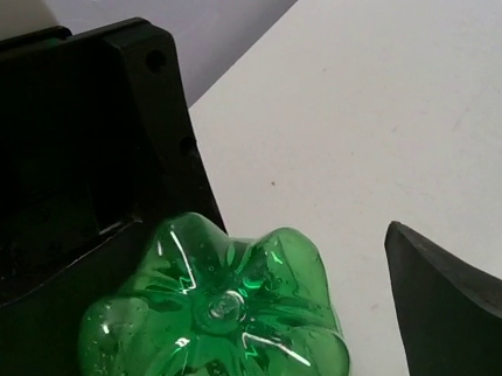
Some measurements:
The distance separating the green bottle from the fingertips is 2.4 inches.
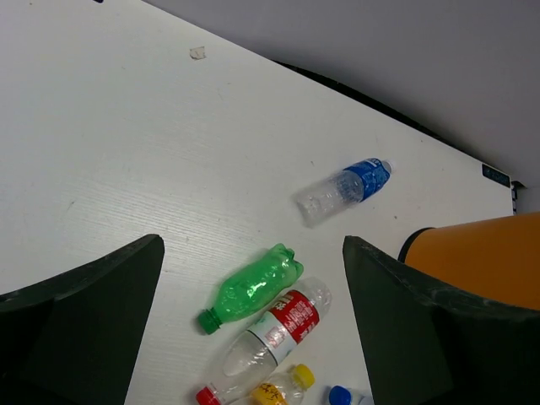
The distance separating the green bottle from the fingertips is 12.4 inches.
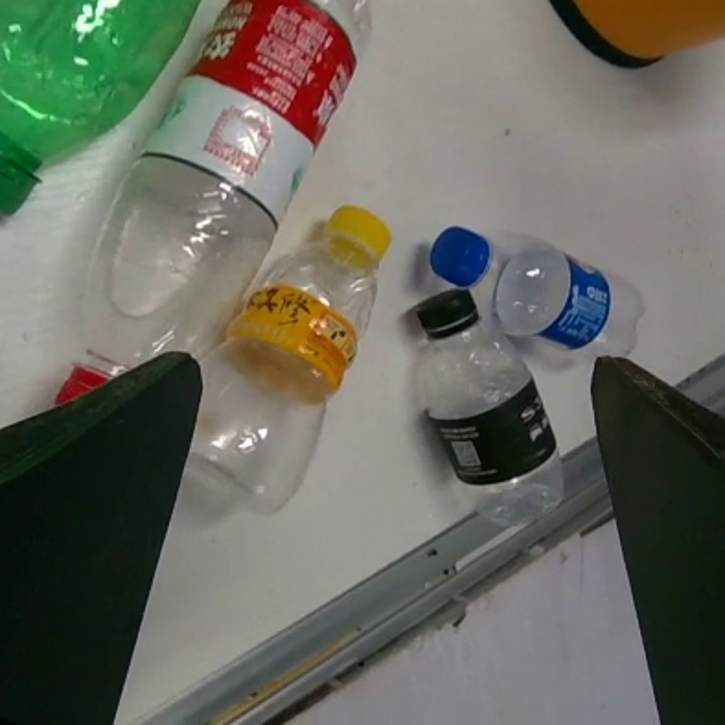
The distance separating the yellow label seen at (287, 319) from the fingertips is 6.6 inches.
